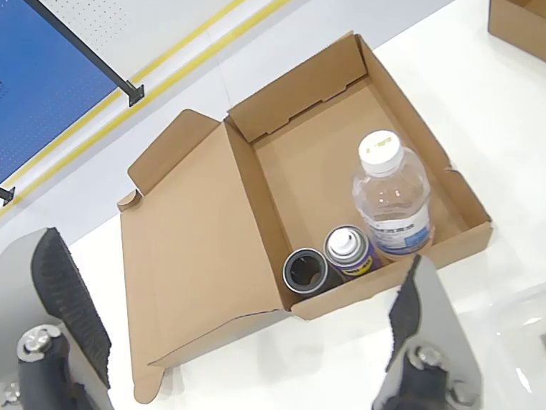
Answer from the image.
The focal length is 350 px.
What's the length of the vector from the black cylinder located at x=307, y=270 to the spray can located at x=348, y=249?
2.7 inches
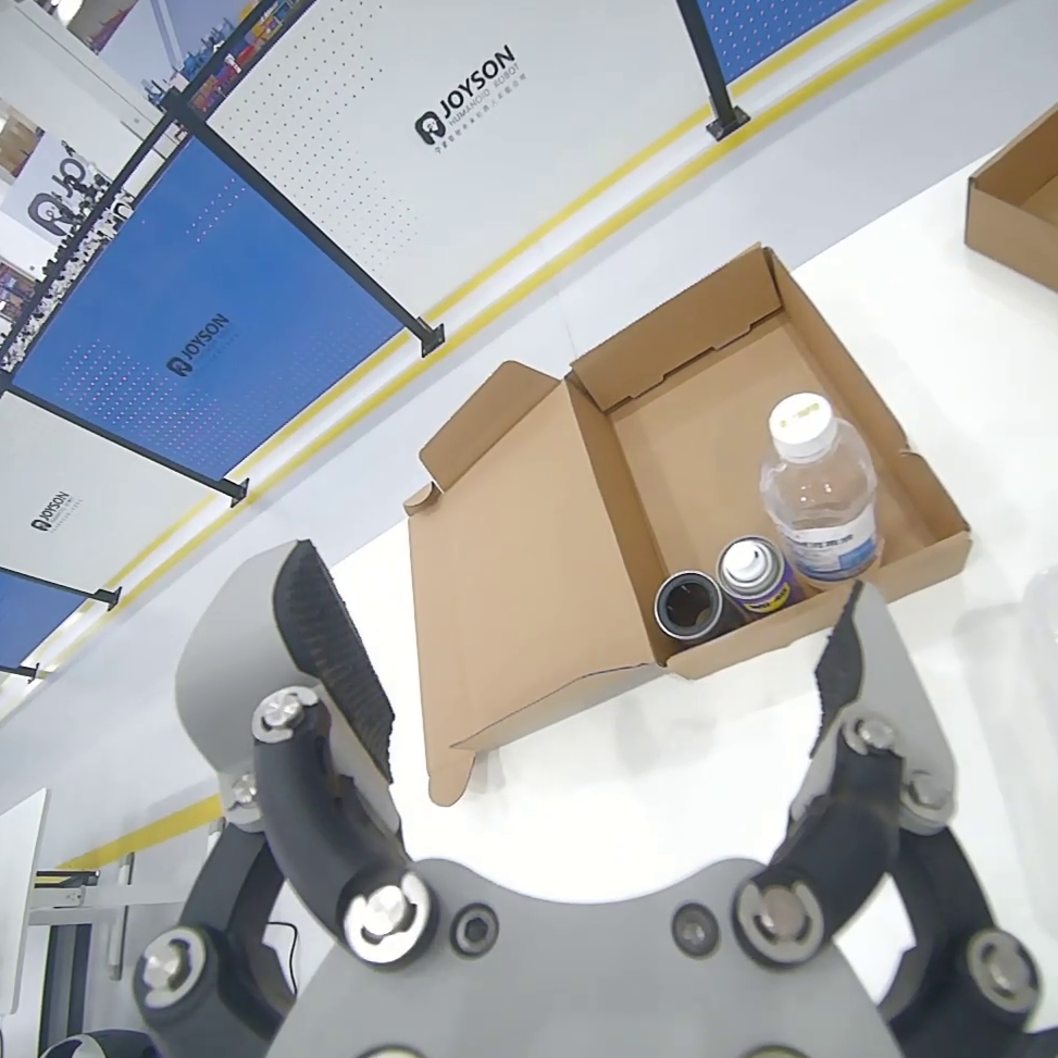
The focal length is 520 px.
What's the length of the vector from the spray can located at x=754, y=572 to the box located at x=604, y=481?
7.4 inches
